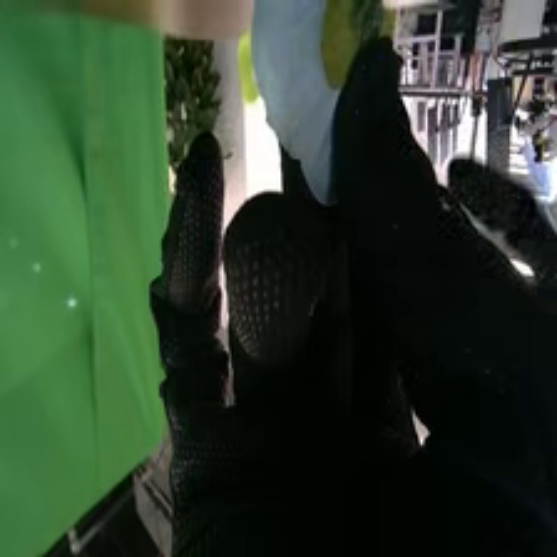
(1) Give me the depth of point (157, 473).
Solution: Approximately 264.0 centimetres.
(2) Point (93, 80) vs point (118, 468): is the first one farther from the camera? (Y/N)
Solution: N.
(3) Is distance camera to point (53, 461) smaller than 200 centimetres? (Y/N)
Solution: Y.
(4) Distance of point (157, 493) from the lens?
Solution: Approximately 253.3 centimetres.
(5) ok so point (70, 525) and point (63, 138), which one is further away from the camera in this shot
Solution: Point (70, 525).
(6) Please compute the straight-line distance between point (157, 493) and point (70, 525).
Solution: Approximately 150.6 centimetres.
